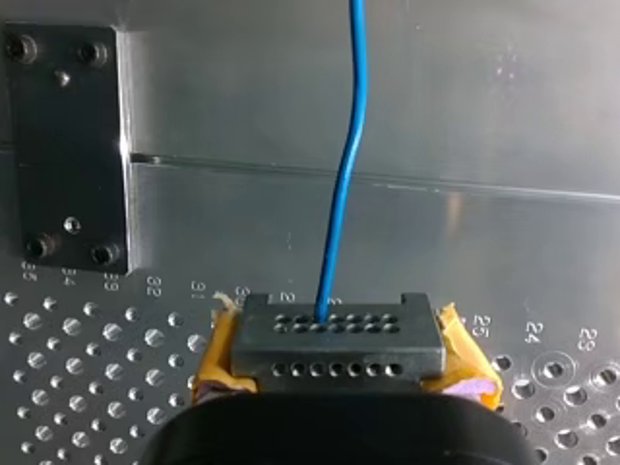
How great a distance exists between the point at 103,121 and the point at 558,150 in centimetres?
17.4

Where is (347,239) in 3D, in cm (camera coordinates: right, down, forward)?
(1.5, 0.3, 23.3)

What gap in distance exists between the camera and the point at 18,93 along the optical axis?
242 millimetres

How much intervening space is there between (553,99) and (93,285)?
203mm

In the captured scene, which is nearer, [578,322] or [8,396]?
[578,322]

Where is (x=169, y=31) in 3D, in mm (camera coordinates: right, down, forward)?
(-53, -76, 226)

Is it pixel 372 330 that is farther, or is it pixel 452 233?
pixel 452 233

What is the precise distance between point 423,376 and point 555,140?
0.132 m

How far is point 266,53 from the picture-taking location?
221mm

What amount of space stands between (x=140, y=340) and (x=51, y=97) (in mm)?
109

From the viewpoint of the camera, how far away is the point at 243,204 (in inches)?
9.38

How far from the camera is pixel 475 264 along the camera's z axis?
0.225 meters

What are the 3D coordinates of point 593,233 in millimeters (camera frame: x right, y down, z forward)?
(105, 0, 213)

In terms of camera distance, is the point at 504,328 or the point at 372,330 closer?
the point at 372,330

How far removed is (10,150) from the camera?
9.99 inches

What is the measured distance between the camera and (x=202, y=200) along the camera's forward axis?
24.2cm

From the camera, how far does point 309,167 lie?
229mm

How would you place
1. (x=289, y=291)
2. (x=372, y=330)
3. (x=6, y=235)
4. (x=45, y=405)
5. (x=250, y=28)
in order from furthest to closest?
(x=45, y=405) > (x=6, y=235) > (x=289, y=291) > (x=250, y=28) > (x=372, y=330)

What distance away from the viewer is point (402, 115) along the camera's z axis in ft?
0.710

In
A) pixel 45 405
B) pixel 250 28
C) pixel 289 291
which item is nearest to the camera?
pixel 250 28

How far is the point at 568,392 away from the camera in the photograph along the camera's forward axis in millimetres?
231

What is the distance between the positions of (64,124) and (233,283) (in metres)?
0.093

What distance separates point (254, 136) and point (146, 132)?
0.046m
